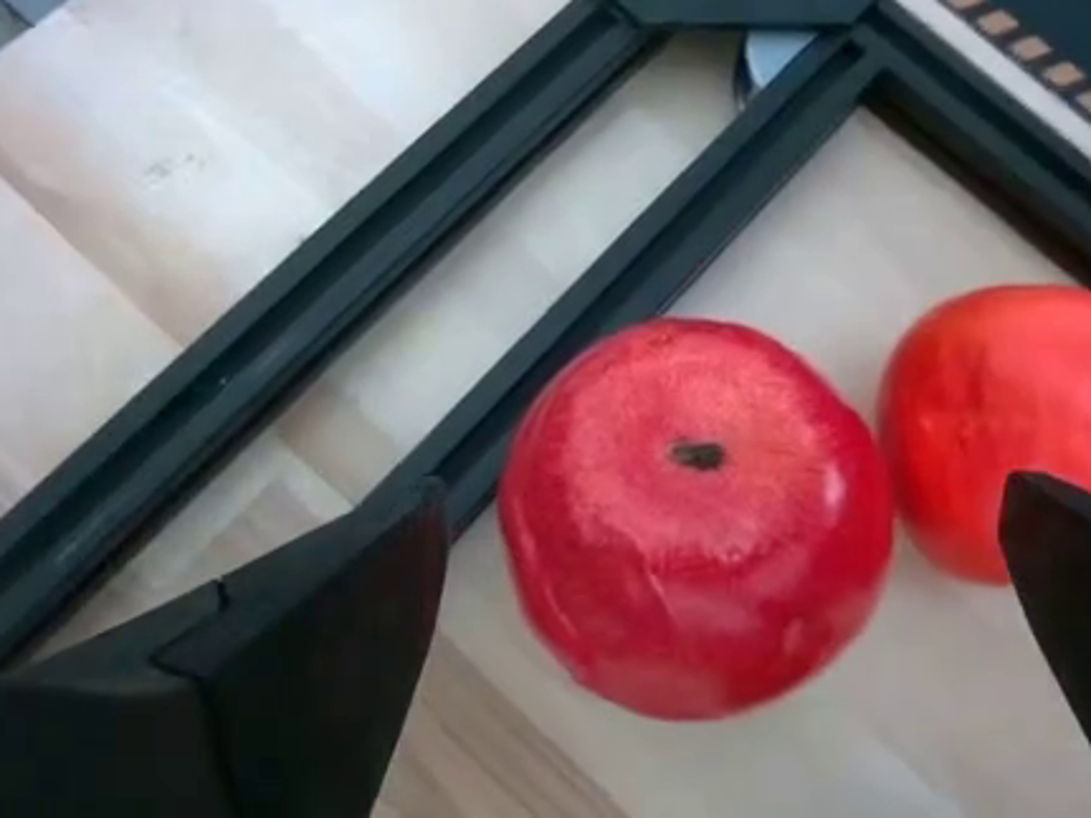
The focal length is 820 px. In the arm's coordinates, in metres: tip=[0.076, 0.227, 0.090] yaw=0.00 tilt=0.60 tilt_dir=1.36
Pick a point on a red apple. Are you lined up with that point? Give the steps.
Red apple: at (697, 490)
Going straight down, the gripper lands at: (685, 526)
Gap right in the image ≈ 0.003 m
Gap up in the image ≈ 0.006 m
Image right, in the arm's axes = (cos(yaw), sin(yaw)) = (cos(0.00), sin(0.00)) = (1.000, 0.000)
Image up, in the arm's axes = (-sin(yaw), cos(yaw)) = (0.000, 1.000)
Move = gap right · image right + gap up · image up = 0.003 · (1.000, 0.000) + 0.006 · (0.000, 1.000) = (0.003, 0.006) m
Target = tip + move = (0.076, 0.227) + (0.003, 0.006) = (0.079, 0.233) m
Length of the move = √(0.003² + 0.006²) = 0.007 m
Lined up (within 0.02 m)? 0.007 < 0.02, so yes
